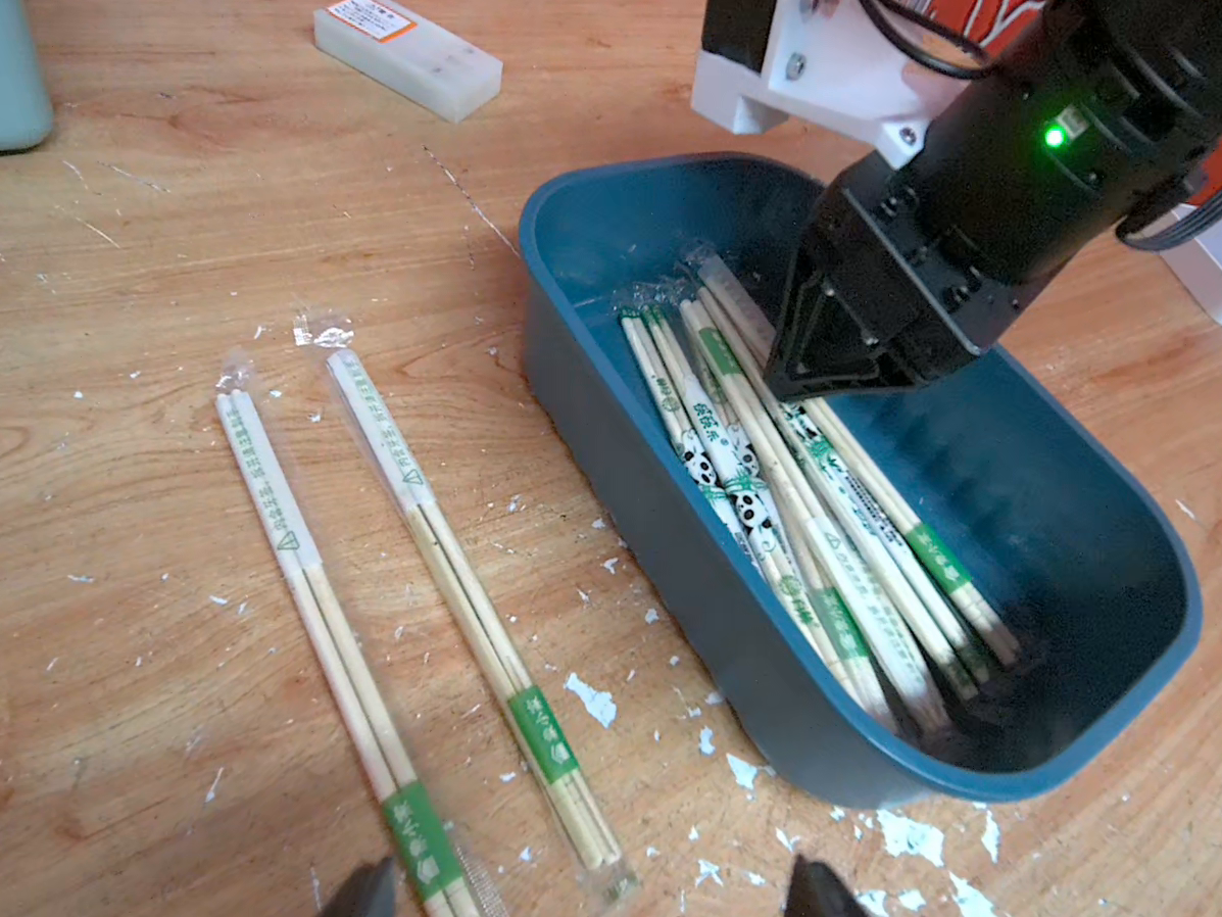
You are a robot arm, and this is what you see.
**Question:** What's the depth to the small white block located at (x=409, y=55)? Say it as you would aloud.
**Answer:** Thirty-eight centimetres.

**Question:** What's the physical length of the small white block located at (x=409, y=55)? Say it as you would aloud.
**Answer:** Ten centimetres.

